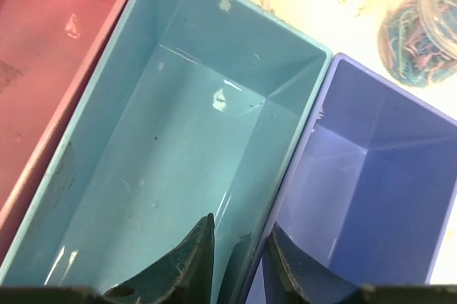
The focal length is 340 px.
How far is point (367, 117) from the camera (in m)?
0.18
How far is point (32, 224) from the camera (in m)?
0.11
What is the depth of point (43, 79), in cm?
17.1
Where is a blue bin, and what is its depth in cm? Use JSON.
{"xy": [185, 128], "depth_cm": 18.6}
